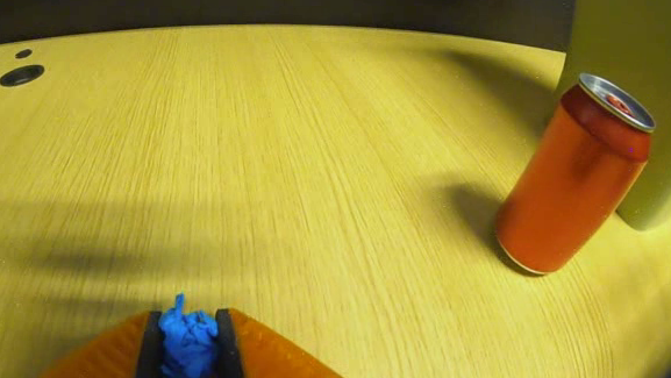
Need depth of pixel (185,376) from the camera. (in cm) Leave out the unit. 10.7
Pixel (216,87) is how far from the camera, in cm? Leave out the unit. 29.8
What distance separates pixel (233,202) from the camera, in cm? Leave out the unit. 20.5
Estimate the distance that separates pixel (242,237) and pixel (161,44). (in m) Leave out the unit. 0.302
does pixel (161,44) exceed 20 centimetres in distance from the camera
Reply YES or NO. YES
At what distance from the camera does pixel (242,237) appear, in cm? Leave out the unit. 18.8
